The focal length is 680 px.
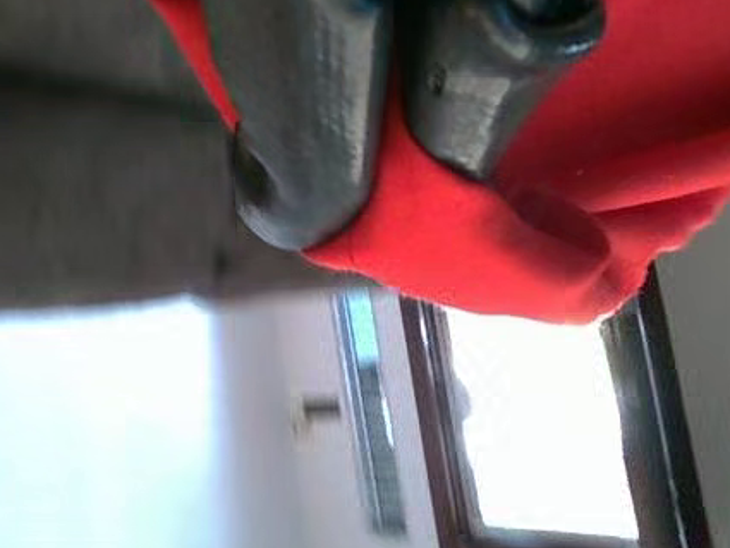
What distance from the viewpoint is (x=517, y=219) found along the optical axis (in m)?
0.079

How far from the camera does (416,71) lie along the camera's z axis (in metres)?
0.061

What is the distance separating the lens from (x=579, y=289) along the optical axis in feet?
0.315

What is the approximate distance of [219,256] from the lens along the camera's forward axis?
0.863 m

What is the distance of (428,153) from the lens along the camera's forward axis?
6.5cm

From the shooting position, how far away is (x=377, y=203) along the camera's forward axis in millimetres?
74

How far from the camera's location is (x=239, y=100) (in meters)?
0.063

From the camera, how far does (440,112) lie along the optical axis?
6.2 cm

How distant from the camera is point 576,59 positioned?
0.061m
